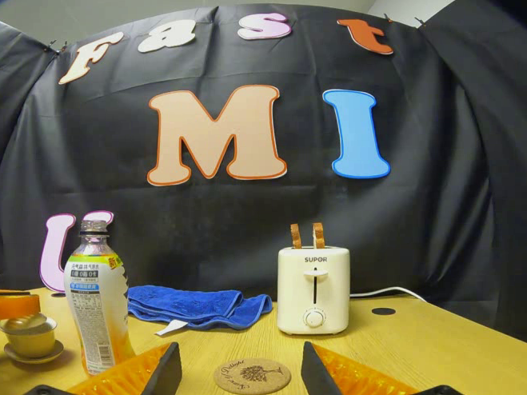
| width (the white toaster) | 5.5 in. |
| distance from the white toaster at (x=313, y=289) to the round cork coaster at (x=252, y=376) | 8.6 in. |
